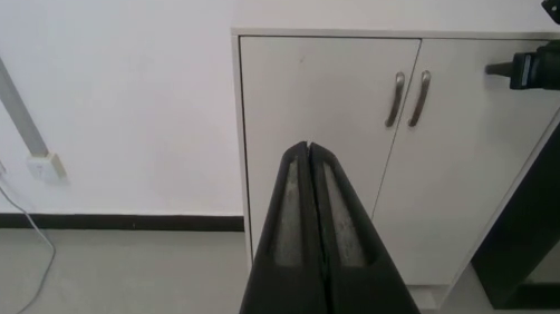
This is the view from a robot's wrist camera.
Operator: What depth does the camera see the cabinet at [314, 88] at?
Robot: Approximately 0.610 m
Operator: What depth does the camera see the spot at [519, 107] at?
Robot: Approximately 0.649 m
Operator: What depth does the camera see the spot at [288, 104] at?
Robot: Approximately 0.626 m
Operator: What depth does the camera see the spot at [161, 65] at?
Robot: Approximately 0.919 m
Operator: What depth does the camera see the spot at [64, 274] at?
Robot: Approximately 1.185 m
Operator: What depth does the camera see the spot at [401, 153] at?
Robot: Approximately 0.710 m
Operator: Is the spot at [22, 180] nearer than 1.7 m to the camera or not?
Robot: Yes
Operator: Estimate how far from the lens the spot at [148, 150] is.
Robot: Approximately 1.094 m
